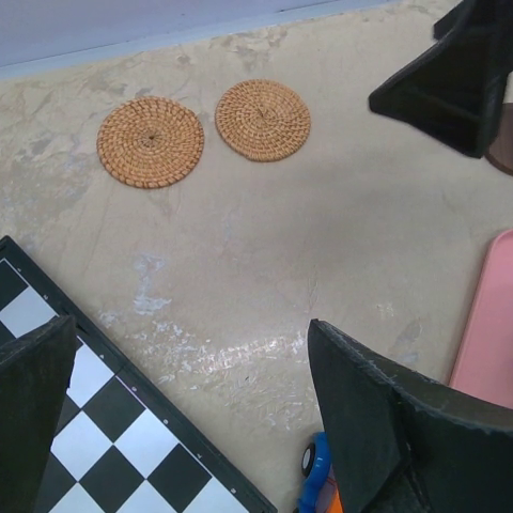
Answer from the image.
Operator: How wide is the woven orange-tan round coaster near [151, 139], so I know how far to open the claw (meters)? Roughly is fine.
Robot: roughly 0.11 meters
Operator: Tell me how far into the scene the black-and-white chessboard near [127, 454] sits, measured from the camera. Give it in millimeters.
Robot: The depth is 312 millimeters.
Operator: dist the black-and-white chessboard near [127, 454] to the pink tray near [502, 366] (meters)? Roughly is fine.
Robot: About 0.32 meters, straight-line.
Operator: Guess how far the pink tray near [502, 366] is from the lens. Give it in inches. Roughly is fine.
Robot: Its depth is about 14 inches.
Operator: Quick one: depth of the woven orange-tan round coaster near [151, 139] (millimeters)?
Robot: It's 421 millimeters away.
